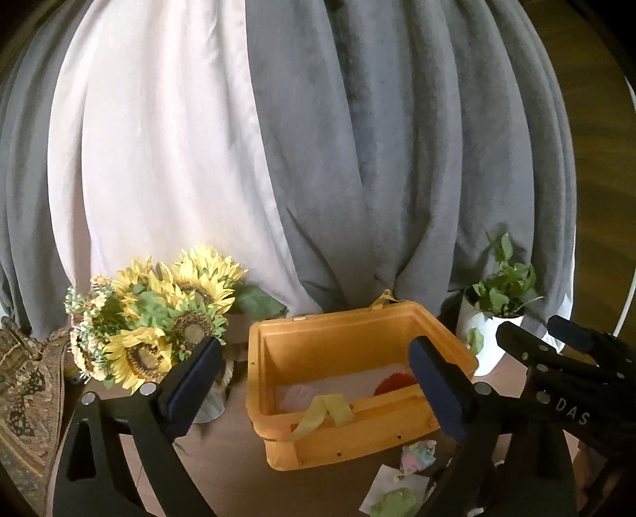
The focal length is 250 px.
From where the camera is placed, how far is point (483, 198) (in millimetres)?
383

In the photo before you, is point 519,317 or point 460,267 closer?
point 519,317

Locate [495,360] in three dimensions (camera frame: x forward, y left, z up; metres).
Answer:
(0.364, -0.361, -0.179)

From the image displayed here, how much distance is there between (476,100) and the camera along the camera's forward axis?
12.09 inches

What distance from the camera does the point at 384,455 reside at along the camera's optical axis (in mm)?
266

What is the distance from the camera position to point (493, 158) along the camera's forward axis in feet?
1.103

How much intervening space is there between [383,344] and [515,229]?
35.9cm

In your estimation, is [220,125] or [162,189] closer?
[220,125]

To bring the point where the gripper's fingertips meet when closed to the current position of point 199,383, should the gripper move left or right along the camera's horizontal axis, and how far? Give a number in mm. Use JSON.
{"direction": "left", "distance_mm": 45}

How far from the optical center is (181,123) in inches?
11.22

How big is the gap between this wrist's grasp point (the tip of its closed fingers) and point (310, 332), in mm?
253

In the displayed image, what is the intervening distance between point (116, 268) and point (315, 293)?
402 mm

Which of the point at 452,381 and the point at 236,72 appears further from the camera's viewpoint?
the point at 236,72

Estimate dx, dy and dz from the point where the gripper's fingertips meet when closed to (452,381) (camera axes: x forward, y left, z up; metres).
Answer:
(-0.060, -0.049, -0.005)

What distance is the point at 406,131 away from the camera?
363 mm

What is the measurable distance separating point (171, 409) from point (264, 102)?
16.94 inches

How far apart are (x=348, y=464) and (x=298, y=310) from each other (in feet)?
0.971

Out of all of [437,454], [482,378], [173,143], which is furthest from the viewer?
[482,378]

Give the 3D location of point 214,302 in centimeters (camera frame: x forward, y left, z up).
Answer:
(27.2, 11.9, -3.9)

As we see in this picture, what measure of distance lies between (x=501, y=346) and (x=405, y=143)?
15.02 inches

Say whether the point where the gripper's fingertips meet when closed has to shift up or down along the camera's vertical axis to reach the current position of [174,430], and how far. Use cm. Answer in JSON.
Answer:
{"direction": "down", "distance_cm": 1.8}

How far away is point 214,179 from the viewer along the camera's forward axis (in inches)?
12.70

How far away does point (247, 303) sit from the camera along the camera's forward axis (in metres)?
0.370

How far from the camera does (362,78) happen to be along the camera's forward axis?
0.933 feet

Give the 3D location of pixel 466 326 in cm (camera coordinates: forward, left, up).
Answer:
(38.0, -27.9, -10.4)

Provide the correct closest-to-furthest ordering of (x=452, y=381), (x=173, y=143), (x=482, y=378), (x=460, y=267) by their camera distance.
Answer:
1. (x=452, y=381)
2. (x=173, y=143)
3. (x=482, y=378)
4. (x=460, y=267)

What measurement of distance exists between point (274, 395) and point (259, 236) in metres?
0.259
